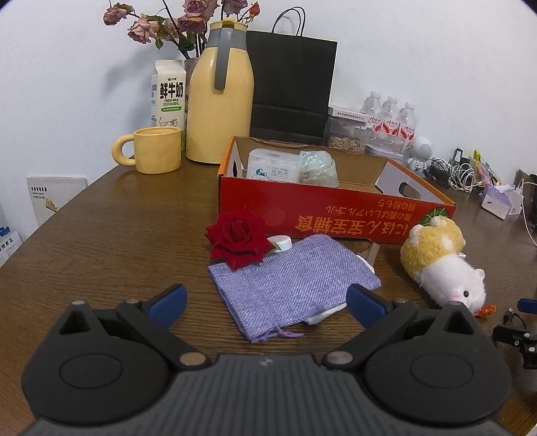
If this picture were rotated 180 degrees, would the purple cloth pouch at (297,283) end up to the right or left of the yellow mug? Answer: left
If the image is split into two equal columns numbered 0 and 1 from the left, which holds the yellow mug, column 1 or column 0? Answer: column 0
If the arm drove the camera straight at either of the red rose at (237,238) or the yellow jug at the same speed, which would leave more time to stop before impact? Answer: the yellow jug
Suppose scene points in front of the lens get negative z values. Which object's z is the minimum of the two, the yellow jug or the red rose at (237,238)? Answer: the yellow jug
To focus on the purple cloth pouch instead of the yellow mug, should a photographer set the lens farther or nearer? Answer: nearer
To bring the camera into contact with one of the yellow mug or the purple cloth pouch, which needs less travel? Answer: the purple cloth pouch
